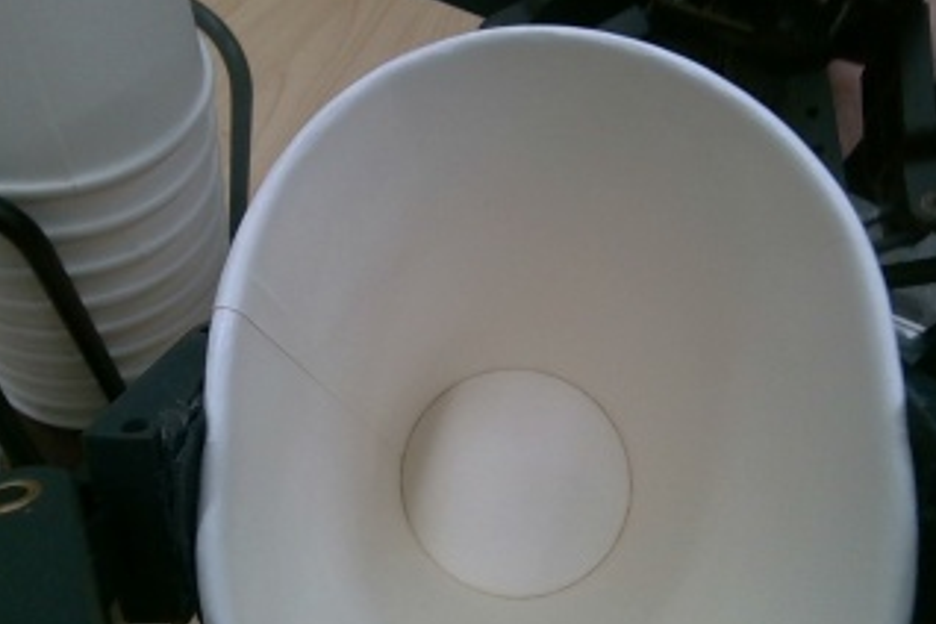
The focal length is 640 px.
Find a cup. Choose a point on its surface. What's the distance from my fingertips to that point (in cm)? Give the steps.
Where the fingertips would meet: at (504, 350), depth ≈ 11.2 cm
Cup: at (531, 428), depth ≈ 15.0 cm
Forward = object depth − fingertip depth = 15.0 − 11.2 = 3.8 cm
Right of the fingertips ≈ 1.0 cm
Down from the fingertips ≈ 1.9 cm
Straight-line distance = √(forward² + right² + down²) = √(3.8² + 1.0² + 1.9²) = 4.4 cm
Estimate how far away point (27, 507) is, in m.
0.06
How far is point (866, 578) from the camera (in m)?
0.07
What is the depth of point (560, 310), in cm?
12.8
